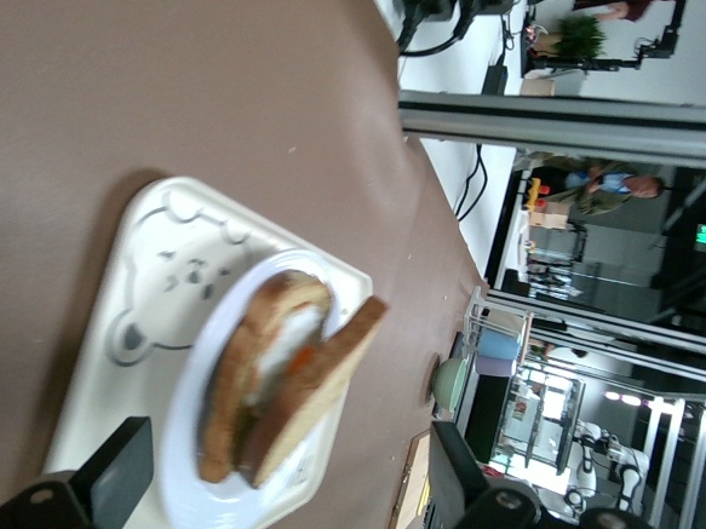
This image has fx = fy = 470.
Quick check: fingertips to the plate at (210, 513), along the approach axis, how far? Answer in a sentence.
The approach-axis offset between the TCP and the plate at (210, 513) is 17.4 centimeters.
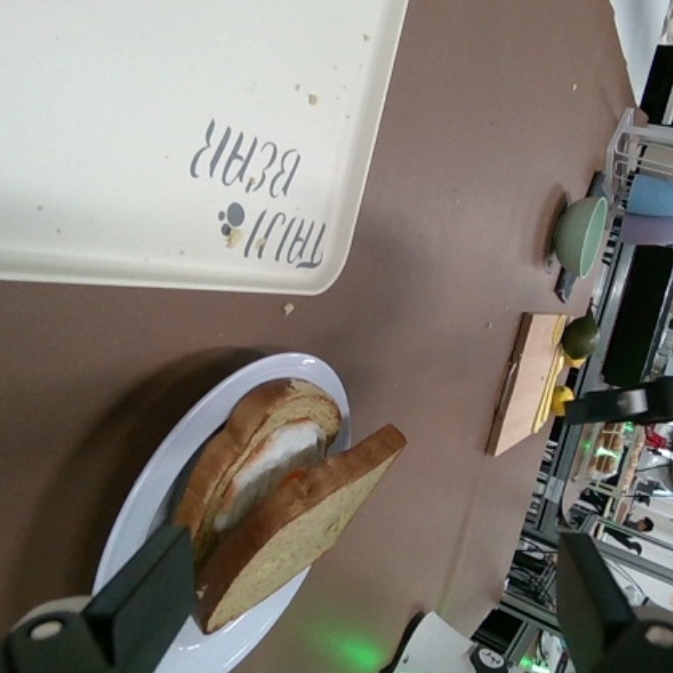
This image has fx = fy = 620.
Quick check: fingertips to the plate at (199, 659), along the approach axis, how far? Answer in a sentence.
The approach-axis offset between the TCP and the plate at (199, 659) is 19.7 centimeters.
